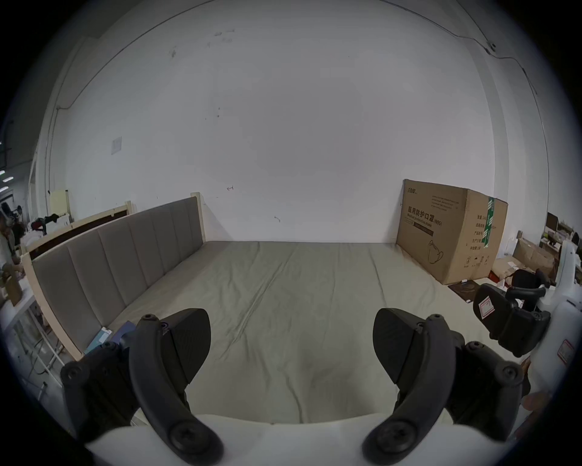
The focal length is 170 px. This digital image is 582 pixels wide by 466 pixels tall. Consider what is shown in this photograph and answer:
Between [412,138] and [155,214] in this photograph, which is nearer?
[155,214]

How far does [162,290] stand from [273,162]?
0.96m

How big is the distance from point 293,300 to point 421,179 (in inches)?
48.62

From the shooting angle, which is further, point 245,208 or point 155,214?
point 245,208

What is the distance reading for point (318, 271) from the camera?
2.721ft

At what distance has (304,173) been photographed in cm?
106.8

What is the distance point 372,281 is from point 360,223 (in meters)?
0.54

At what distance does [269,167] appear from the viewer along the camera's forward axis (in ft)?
3.50

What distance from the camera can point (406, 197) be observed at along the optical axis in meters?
1.04

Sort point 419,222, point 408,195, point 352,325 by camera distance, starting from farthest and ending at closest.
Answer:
point 408,195
point 419,222
point 352,325

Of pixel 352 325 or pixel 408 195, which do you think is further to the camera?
pixel 408 195

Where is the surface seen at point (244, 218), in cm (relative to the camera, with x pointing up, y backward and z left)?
(10.6, -118.7, 33.2)

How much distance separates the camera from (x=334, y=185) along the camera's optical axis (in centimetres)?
108.4

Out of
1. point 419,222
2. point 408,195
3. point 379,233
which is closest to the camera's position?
point 419,222

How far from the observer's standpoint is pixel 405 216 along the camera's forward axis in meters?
1.05

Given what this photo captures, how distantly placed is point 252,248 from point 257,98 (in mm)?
1012

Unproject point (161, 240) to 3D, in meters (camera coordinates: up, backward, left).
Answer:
(-0.033, -0.737, 0.675)

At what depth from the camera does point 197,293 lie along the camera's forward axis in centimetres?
62.9

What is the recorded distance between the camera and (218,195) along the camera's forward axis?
1.14 m

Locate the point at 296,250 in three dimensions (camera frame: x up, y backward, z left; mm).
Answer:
(-103, -1063, -30)

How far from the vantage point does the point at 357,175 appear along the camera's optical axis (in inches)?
41.39

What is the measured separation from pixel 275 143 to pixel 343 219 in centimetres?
68.5

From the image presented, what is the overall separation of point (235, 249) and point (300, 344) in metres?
0.78
